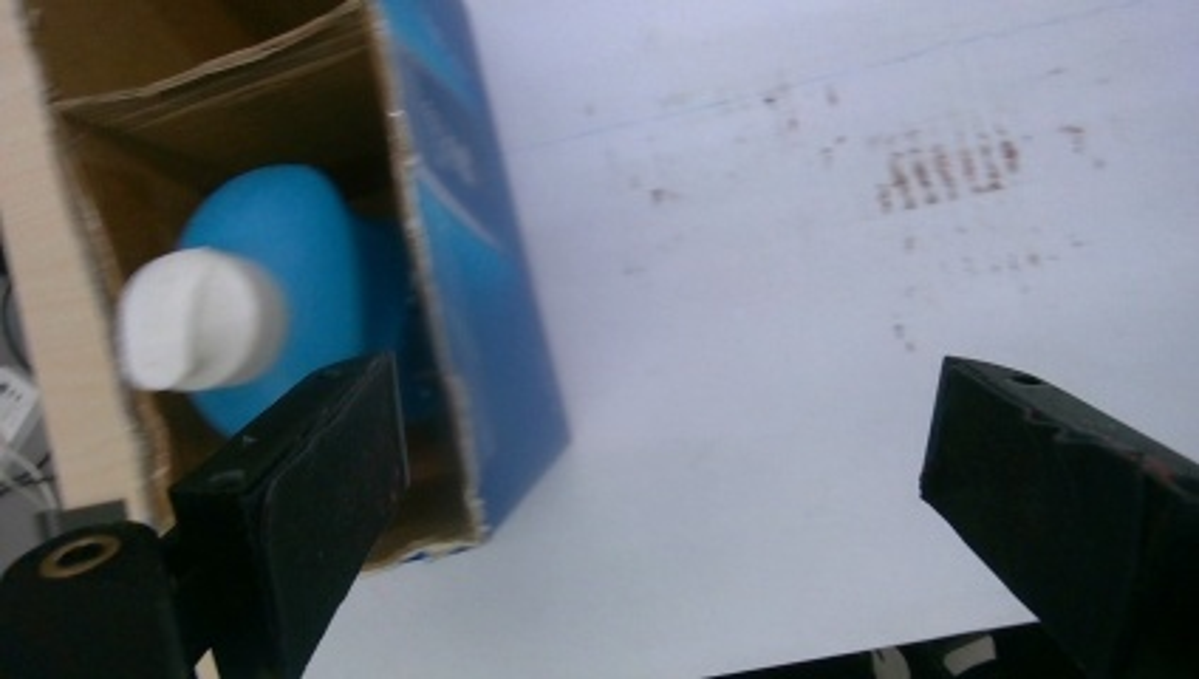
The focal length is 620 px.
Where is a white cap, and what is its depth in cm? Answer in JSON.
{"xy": [241, 301], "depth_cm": 14.3}
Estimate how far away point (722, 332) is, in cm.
32.5
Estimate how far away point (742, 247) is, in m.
0.323
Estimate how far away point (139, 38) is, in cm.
21.3
